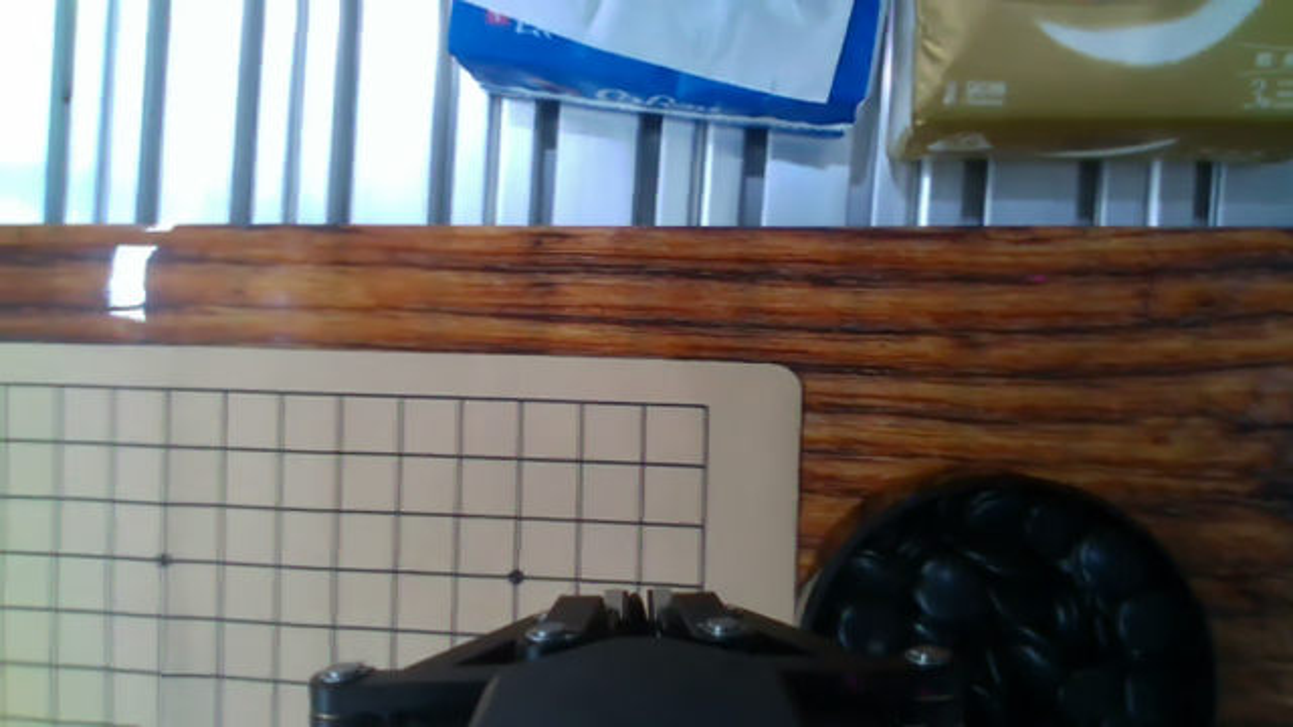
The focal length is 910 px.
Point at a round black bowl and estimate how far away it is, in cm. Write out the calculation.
Position in the image: (990, 564)
Edge pixels: (807, 599), (1195, 599)
Size in the image = 1195 - 807 = 388 px
Physical size ~ 11.9 cm
Depth = focal length * physical size / size in the image = 910 * 11.9 / 388 = 27.9 cm
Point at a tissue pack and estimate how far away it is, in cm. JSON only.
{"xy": [522, 61], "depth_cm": 30.6}
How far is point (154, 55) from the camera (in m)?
0.366
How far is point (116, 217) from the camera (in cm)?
36.8
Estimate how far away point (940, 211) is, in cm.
33.5
